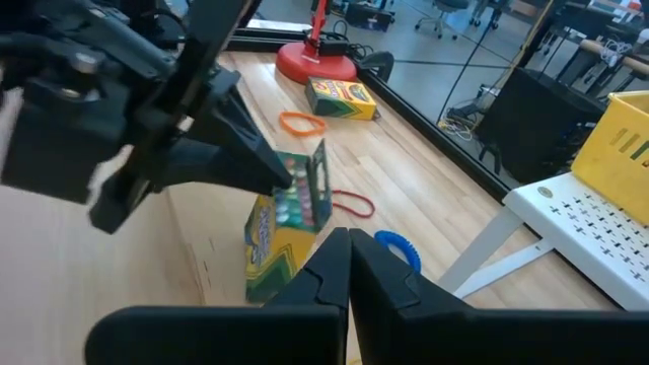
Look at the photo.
From where the picture was taken, the spot at pixel (460, 21) is about 4.736 m away.
The spot at pixel (425, 290) lies at roughly 0.065 m from the camera.
The spot at pixel (460, 21) lies at a distance from the spot at pixel (28, 186) of about 5.606 m.
Measured from the camera, the spot at pixel (235, 37) is 0.607 m away.
Relative to the camera, the spot at pixel (374, 28) sits at a depth of 4.042 m.
Along the camera's viewing axis, the spot at pixel (49, 136) is 0.126 m out.
Of the spot at pixel (463, 286) and the spot at pixel (28, 186), the more remote from the camera is the spot at pixel (463, 286).
